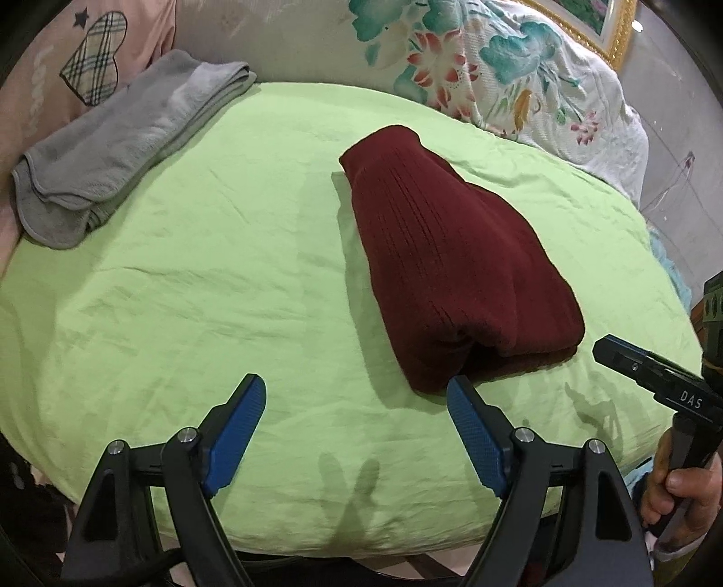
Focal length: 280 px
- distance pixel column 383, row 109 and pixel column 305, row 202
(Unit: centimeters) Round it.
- about 34 cm
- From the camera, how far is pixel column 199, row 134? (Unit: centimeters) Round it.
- about 35 cm
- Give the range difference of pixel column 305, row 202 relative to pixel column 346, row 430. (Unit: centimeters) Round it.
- about 12 cm
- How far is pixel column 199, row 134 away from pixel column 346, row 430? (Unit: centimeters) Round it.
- about 48 cm
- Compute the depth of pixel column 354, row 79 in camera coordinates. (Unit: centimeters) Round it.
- about 46 cm
